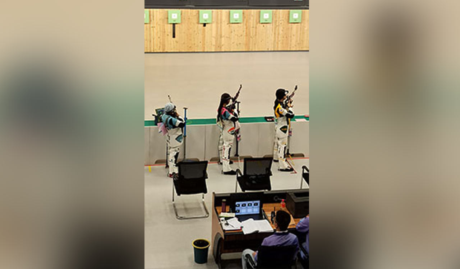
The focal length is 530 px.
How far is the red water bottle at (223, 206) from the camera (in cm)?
726.6
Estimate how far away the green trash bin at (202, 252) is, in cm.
737.1
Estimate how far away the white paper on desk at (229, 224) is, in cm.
687.1
